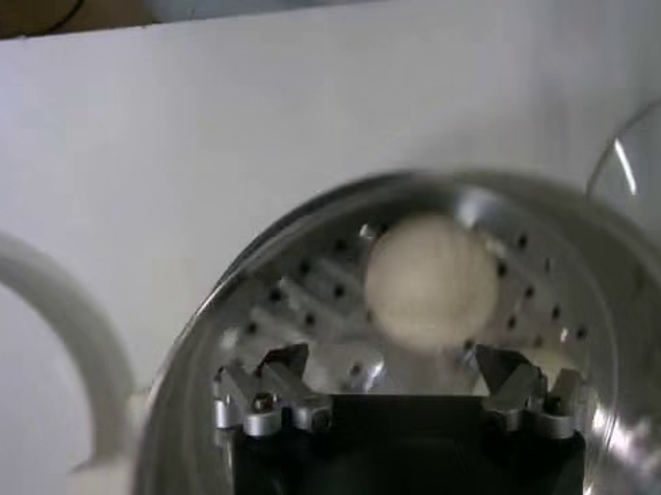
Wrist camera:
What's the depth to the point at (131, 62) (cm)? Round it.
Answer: 37cm
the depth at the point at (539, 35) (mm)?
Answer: 394mm
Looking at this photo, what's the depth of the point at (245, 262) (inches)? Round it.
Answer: 8in
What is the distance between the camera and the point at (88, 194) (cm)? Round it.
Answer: 38cm
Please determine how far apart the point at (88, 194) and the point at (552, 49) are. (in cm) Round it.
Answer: 43cm
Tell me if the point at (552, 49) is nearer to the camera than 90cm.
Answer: Yes
